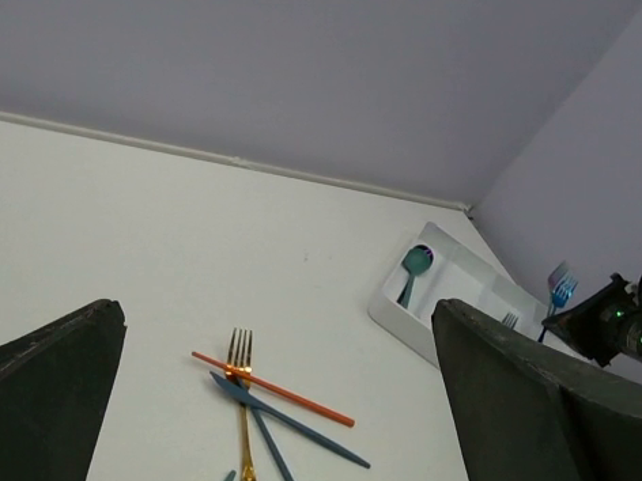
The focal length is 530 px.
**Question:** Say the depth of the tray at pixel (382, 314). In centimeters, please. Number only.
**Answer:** 70.4

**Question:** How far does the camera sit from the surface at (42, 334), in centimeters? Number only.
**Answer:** 10.9

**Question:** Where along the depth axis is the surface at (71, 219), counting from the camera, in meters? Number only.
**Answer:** 0.589

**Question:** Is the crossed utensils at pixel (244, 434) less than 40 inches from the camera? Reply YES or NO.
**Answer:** YES

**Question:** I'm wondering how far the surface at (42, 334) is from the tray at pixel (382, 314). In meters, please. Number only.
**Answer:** 0.615

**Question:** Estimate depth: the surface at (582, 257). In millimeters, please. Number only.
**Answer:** 957

